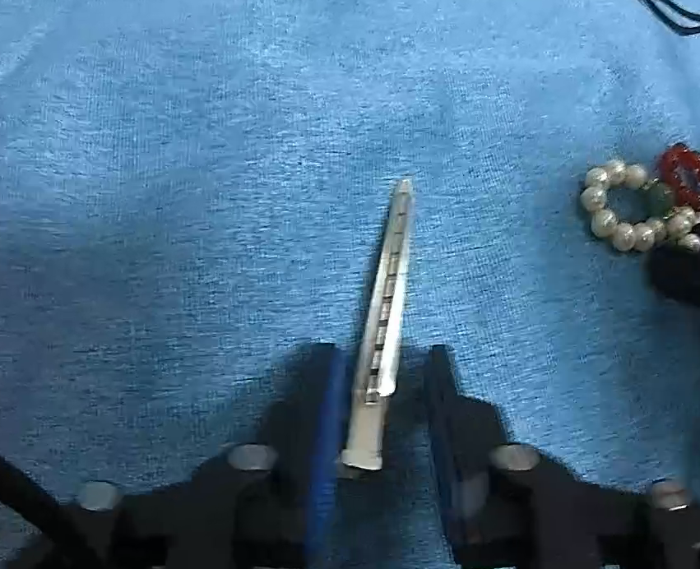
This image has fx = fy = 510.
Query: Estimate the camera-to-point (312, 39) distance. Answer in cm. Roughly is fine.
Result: About 16 centimetres
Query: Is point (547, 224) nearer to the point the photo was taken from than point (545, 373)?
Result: No
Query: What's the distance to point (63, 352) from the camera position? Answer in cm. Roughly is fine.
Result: About 11 centimetres
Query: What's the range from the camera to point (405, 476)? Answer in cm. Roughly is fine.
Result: About 11 centimetres
